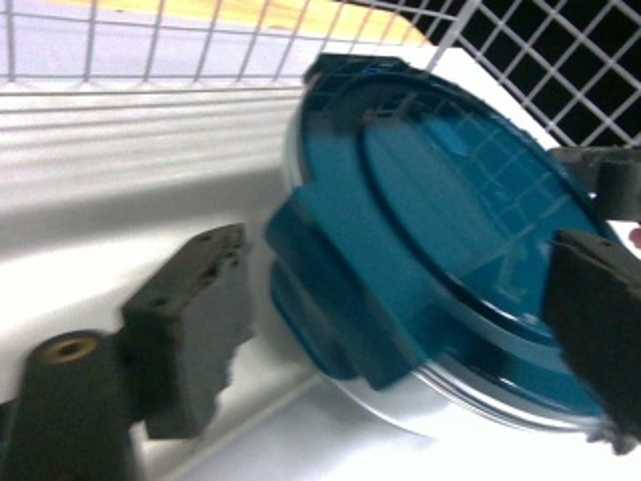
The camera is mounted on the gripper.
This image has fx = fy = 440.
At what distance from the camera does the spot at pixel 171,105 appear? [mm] roughly 209mm
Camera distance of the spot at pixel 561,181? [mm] roughly 179mm
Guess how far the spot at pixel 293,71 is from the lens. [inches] roughly 10.9in
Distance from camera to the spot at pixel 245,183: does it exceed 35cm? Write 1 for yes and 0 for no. 0
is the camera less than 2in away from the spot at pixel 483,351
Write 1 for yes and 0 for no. 0
